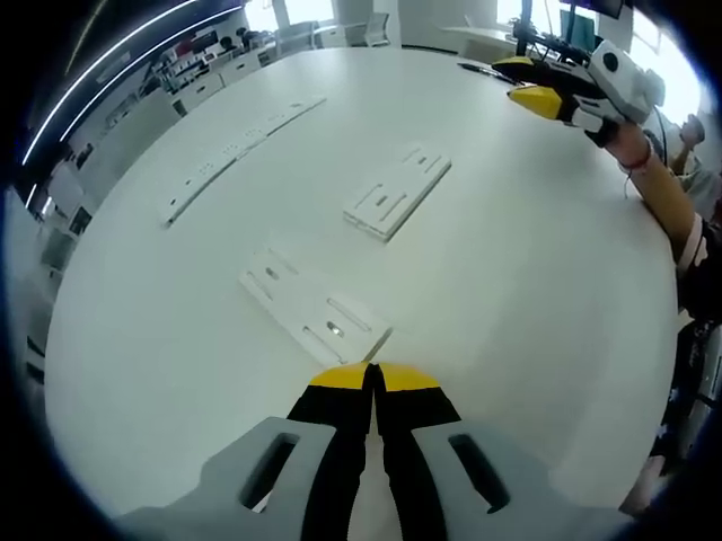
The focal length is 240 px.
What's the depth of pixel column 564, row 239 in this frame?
Approximately 15.0 centimetres.
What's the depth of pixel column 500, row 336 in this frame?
Approximately 12.6 centimetres.
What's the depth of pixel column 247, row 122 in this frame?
Approximately 30.8 centimetres.
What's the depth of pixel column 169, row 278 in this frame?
Approximately 17.7 centimetres.
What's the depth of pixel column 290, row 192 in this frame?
Approximately 20.2 centimetres.
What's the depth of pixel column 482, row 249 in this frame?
Approximately 15.5 centimetres.
